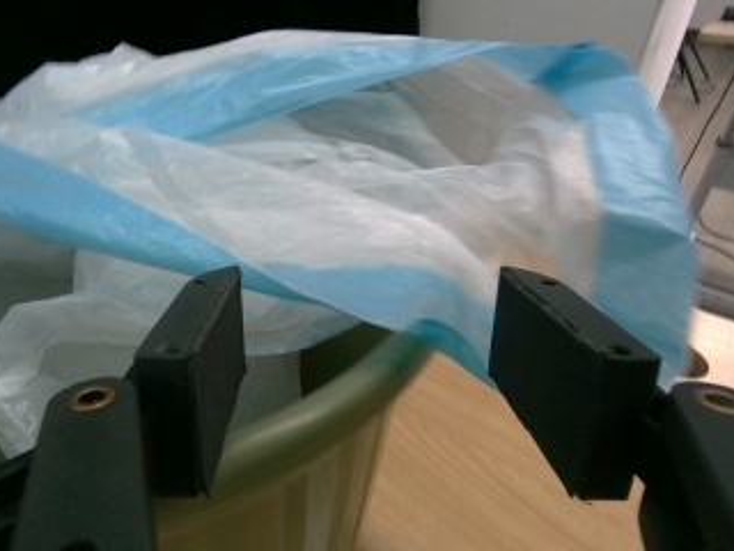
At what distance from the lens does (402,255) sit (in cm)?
12.0

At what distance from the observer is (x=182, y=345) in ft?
0.23

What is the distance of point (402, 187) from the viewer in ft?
0.48

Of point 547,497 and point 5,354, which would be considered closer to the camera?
point 5,354

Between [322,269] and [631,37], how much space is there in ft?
5.67

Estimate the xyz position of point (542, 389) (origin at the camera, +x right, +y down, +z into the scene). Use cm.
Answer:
(2.8, 1.9, 8.4)

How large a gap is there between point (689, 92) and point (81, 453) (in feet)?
13.80

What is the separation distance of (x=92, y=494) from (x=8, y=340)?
0.332 ft

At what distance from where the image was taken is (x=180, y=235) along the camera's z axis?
4.87 inches

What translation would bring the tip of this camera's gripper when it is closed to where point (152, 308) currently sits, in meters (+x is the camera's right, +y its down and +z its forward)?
(-0.058, 0.003, 0.020)

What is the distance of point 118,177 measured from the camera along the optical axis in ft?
0.46

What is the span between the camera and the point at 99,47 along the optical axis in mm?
1057

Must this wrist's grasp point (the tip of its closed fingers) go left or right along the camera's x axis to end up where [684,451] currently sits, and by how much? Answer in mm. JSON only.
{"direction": "right", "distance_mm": 38}

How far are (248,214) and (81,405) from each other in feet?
0.25

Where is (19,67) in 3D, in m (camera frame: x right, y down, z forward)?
(-0.696, -0.417, 0.936)

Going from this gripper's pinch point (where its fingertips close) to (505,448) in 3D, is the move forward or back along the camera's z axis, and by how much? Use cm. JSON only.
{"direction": "forward", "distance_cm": 22.3}

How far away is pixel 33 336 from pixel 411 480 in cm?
24.6

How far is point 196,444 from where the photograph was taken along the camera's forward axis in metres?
0.07

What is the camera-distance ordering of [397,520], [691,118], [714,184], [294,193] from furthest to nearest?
[691,118]
[714,184]
[397,520]
[294,193]

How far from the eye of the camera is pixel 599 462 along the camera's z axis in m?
0.07

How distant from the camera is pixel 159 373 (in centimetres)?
6.6

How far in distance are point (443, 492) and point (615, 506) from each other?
0.10 meters

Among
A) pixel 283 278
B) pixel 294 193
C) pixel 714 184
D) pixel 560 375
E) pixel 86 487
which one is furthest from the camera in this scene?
pixel 714 184

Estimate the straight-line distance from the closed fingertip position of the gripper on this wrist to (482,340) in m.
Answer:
0.03

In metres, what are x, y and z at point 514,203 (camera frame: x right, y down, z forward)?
(0.043, -0.021, 0.150)

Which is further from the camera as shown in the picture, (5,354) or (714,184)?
(714,184)

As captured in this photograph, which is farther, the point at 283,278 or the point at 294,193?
the point at 294,193
